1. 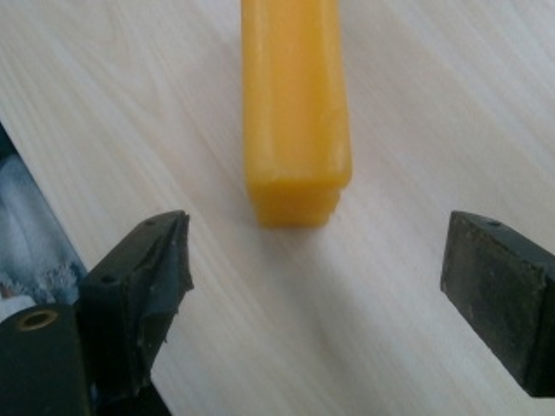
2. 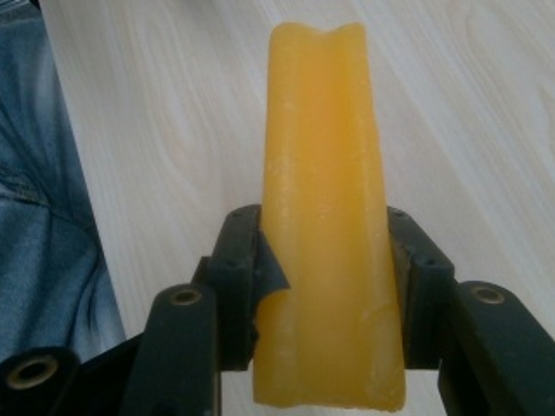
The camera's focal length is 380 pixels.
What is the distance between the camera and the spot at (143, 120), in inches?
8.8
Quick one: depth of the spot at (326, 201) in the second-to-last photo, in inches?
4.7
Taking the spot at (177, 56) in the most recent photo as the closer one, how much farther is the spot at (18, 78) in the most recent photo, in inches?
2.3
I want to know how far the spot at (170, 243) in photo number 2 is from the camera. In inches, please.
7.9
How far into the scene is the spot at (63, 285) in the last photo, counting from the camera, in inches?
10.2
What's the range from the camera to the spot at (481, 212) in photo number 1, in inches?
6.7
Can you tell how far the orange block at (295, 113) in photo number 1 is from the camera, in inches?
4.2
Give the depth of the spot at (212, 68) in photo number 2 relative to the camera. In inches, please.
9.1
